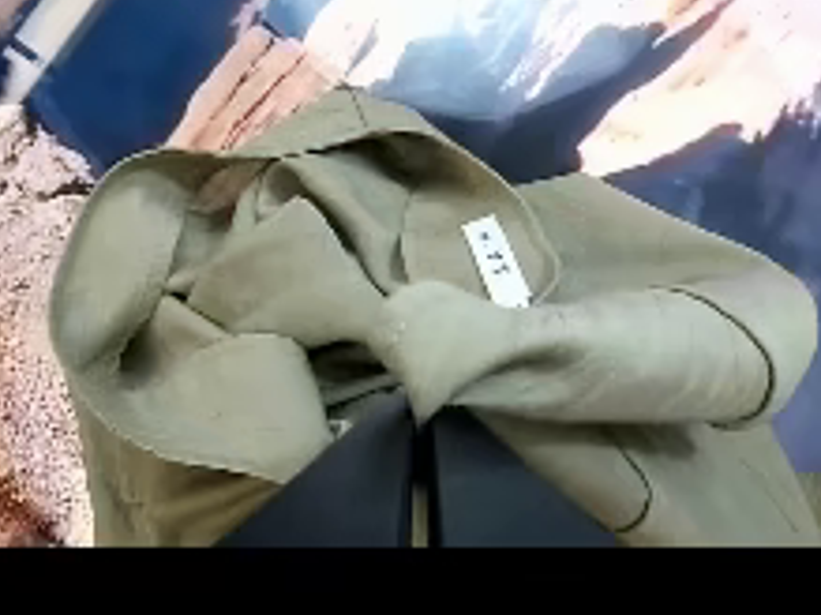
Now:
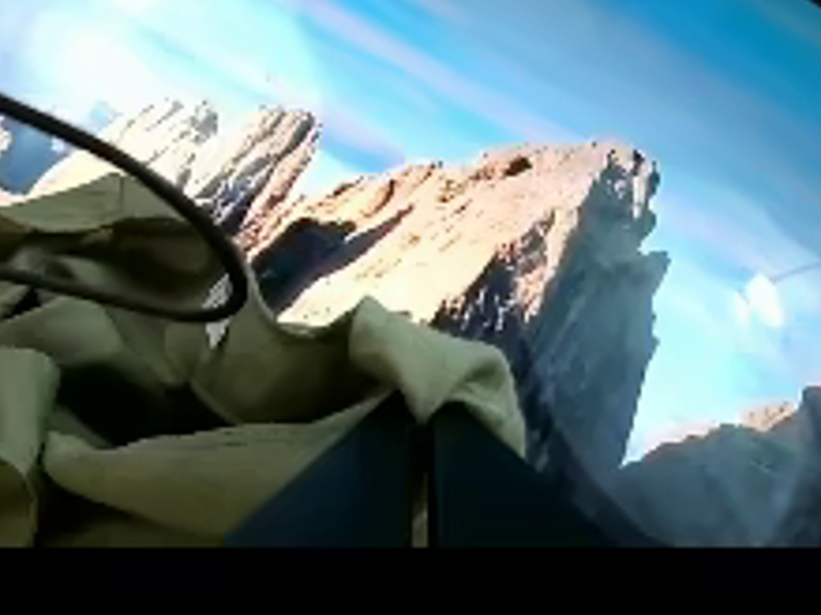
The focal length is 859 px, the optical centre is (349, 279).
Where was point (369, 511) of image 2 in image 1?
on the gripper
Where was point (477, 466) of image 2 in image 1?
on the gripper
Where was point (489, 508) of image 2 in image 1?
on the gripper
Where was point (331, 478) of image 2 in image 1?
on the gripper
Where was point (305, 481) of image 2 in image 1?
on the gripper
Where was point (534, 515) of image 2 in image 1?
on the gripper
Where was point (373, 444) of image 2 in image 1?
on the gripper
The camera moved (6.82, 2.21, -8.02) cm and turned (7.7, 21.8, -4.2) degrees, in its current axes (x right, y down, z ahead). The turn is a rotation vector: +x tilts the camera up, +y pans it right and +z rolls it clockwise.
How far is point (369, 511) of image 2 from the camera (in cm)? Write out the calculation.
Match in image 1: it moves with the camera, so can't triangulate
Depth: about 11.1 cm
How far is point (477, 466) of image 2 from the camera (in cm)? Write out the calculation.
Match in image 1: it moves with the camera, so can't triangulate
Depth: about 12.6 cm
